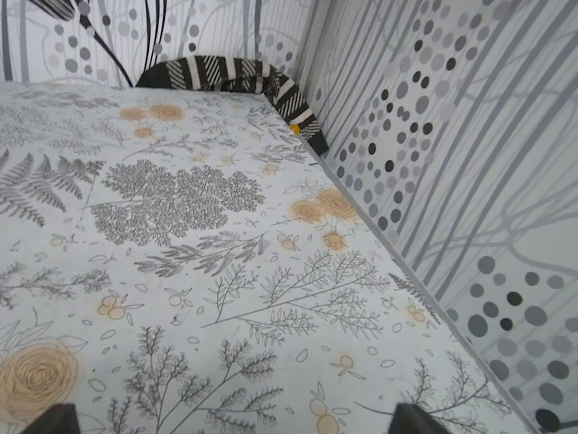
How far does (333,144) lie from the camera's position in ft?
1.63

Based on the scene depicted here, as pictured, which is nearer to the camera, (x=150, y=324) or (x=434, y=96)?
(x=150, y=324)

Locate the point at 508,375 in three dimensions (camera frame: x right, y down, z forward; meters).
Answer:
(0.179, 0.124, 0.314)

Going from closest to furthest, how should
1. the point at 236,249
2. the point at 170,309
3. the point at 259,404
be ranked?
the point at 259,404, the point at 170,309, the point at 236,249

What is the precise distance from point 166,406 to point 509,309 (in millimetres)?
282

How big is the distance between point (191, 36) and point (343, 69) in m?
0.20

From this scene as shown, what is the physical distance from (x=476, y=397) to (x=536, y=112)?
198mm

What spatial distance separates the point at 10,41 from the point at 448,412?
0.51 m

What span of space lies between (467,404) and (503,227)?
0.478ft

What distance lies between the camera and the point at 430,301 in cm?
28.9

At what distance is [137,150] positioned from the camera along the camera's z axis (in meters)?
0.32

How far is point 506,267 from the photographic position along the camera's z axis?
312 mm

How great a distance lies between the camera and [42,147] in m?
0.28

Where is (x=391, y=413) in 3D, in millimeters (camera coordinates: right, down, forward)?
(58, 108, 209)

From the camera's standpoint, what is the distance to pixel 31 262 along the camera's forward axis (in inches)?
7.85

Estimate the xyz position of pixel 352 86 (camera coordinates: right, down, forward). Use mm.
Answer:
(76, -155, 459)

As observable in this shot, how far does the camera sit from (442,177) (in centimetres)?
35.6

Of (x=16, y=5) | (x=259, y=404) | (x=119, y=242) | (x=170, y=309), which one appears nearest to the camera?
(x=259, y=404)

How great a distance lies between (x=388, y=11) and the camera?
1.329 ft

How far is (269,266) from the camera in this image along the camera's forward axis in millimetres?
263

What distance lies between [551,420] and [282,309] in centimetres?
22.3

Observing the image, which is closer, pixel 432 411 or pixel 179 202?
pixel 432 411

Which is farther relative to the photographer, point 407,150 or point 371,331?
point 407,150
